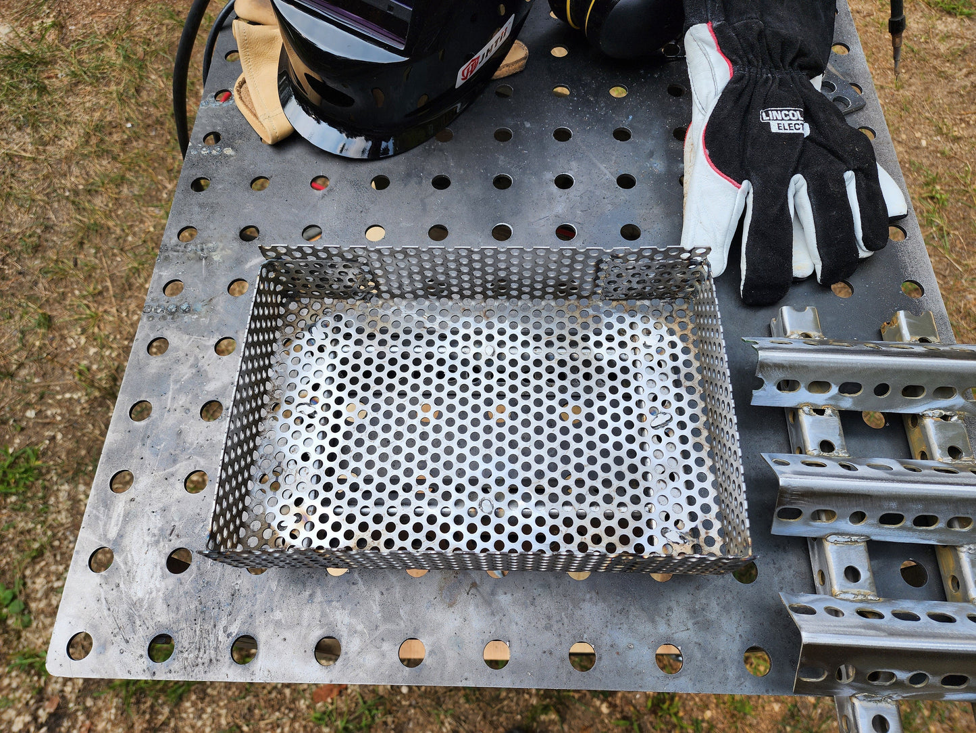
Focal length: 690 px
* **the perforated metal basket depth:** 48.5 cm
* **the perforated metal basket vs the helmet brand decal at (x=485, y=53) bigger:** the perforated metal basket
* **dist the tan leather glove at (x=261, y=80) to the perforated metal basket at (x=483, y=414):** 32.7 cm
* **measured depth of the helmet brand decal at (x=485, y=53):** 50.4 cm
